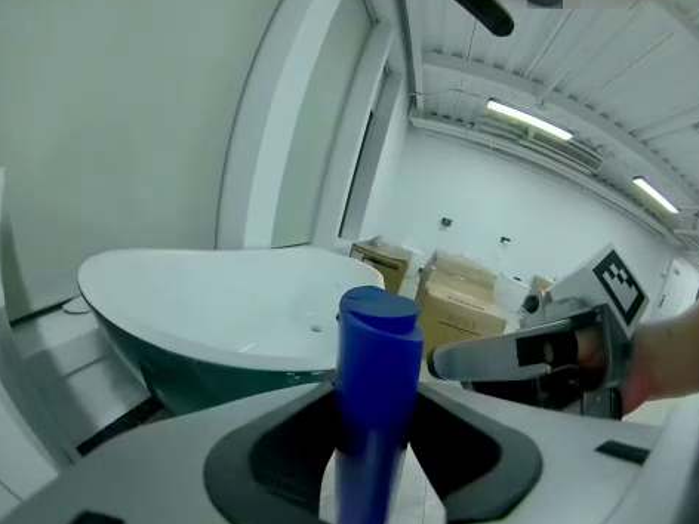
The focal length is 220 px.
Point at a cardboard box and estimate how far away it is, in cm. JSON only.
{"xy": [390, 259], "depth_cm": 174.9}
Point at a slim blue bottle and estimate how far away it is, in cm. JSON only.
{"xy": [370, 431], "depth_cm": 9.0}
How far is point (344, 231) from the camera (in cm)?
275.4
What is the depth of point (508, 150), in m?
3.04
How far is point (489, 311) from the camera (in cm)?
134.3
